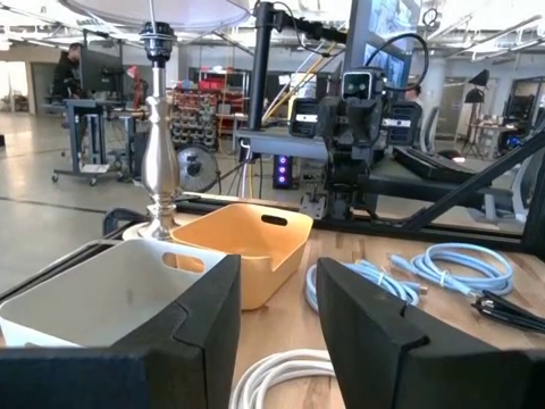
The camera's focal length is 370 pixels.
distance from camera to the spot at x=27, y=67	177 in
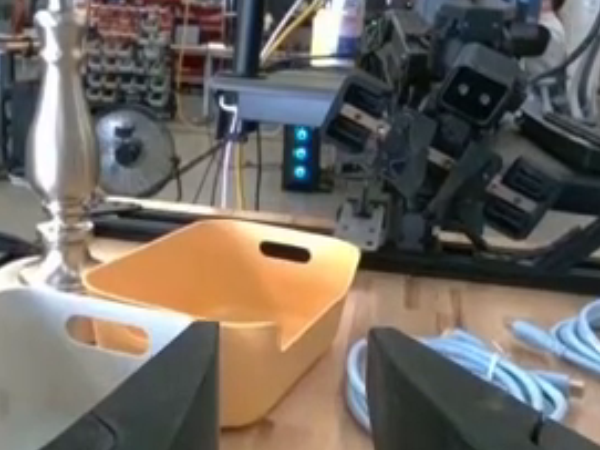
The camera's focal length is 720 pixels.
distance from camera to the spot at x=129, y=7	161 in
